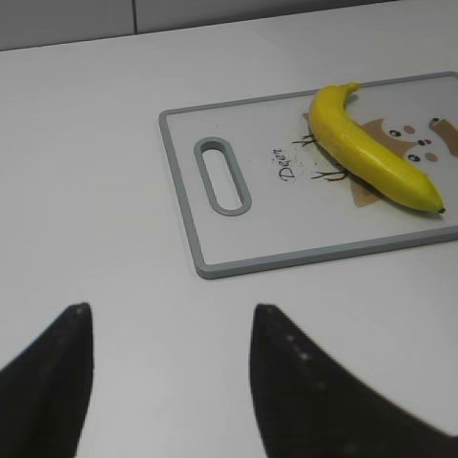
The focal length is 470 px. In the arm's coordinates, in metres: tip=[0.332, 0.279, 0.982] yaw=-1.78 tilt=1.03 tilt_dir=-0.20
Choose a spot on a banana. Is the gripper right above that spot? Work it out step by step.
Banana: at (401, 181)
Where the gripper would land: below the picture
Gap right in the picture ≈ 0.200 m
Gap up in the picture ≈ 0.229 m
Picture right, in the arm's axes = (cos(yaw), sin(yaw)) = (cos(-1.78), sin(-1.78)) = (-0.208, -0.978)
Picture up, in the arm's axes = (-sin(yaw), cos(yaw)) = (0.978, -0.208)
Move = gap right * picture right + gap up * picture up = 0.200 * (-0.208, -0.978) + 0.229 * (0.978, -0.208) = (0.182, -0.243) m
New position = tip + move = (0.332, 0.279) + (0.182, -0.243) = (0.514, 0.036) m
Length of the move = sqrt(0.182^2 + (-0.243)^2) = 0.304 m
Lined up (within 0.02 m)? 0.304 >= 0.02, so no
